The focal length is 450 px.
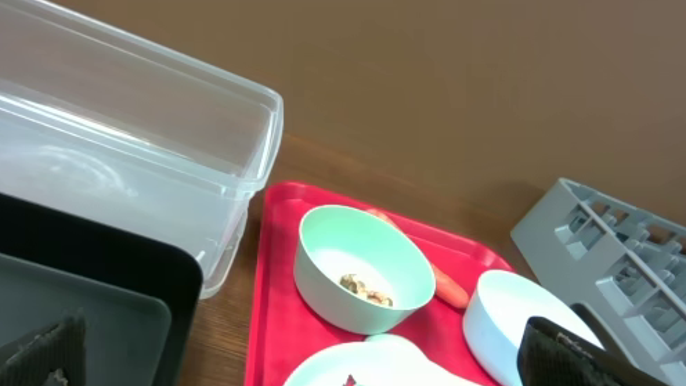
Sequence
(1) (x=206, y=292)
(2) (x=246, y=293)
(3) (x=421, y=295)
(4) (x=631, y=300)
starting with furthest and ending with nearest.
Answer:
1. (4) (x=631, y=300)
2. (3) (x=421, y=295)
3. (2) (x=246, y=293)
4. (1) (x=206, y=292)

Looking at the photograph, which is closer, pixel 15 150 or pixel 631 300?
pixel 15 150

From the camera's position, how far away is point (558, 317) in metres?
0.432

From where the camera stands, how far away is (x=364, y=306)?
1.056 ft

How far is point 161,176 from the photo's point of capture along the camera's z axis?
26.1cm

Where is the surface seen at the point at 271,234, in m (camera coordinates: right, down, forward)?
(-0.066, 0.038, 0.409)

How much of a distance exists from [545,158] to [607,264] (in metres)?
0.202

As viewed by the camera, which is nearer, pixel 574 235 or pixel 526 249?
pixel 574 235

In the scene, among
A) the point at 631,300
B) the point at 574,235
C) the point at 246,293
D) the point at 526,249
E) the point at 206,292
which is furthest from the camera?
the point at 526,249

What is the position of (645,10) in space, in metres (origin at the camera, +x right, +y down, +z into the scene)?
(0.361, -0.219, 0.560)

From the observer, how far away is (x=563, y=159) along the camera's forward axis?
659mm

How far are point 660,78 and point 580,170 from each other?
15.0 cm

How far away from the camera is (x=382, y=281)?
0.413 metres

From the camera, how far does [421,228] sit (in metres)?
0.522

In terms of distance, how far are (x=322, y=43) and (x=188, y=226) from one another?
1.017 ft

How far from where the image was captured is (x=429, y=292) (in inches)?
14.22

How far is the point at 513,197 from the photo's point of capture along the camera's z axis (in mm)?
687

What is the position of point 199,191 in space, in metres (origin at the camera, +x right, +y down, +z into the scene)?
(-0.090, -0.001, 0.277)

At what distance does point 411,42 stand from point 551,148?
254 mm

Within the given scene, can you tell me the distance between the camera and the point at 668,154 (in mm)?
660

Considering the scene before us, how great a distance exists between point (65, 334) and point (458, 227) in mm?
558

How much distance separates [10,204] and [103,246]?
0.059 m
